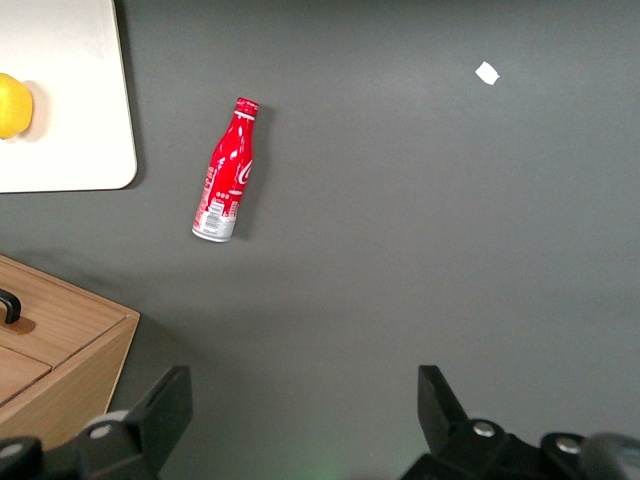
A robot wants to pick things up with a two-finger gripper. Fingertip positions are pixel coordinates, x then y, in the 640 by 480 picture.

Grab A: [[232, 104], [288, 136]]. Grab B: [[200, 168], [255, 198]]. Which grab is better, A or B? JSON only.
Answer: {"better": "B", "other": "off_balance"}

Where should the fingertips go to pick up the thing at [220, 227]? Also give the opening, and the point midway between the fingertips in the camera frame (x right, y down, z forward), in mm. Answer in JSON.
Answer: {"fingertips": [[206, 162], [257, 179]], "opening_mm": 71, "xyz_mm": [-123, -93, 512]}

